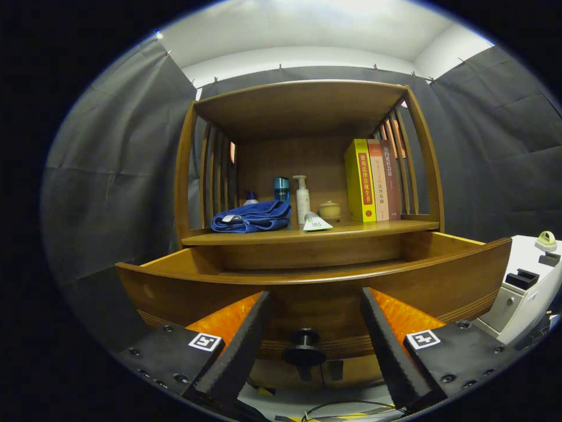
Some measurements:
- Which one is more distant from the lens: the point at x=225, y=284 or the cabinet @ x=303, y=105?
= cabinet @ x=303, y=105
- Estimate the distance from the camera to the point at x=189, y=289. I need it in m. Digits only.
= 0.165
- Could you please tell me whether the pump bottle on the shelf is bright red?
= The pump bottle is actually white, not bright red.
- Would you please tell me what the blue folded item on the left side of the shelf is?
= It appears to be a folded piece of blue cloth, such as a towel.
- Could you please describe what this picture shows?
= A gripper with two dark fingers faces a wooden shelf unit with an open drawer, and the shelf holds books, a blue cloth, bottles, a tube and a small round container, with dark curtains around it.
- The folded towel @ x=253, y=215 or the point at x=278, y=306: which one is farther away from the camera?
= folded towel @ x=253, y=215
